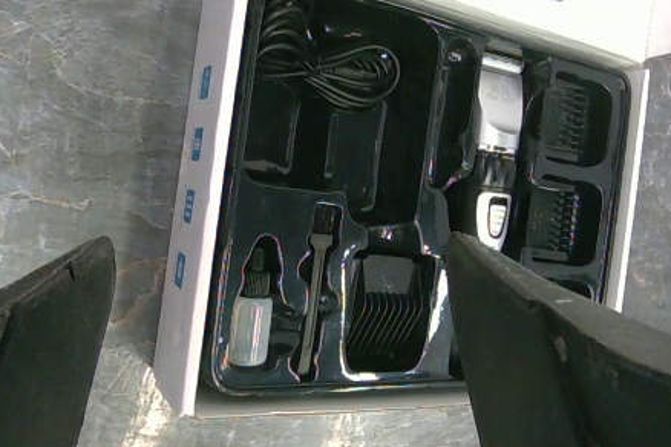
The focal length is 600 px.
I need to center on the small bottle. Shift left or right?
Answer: left
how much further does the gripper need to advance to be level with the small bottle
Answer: 5 centimetres
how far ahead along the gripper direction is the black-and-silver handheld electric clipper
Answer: 13 centimetres
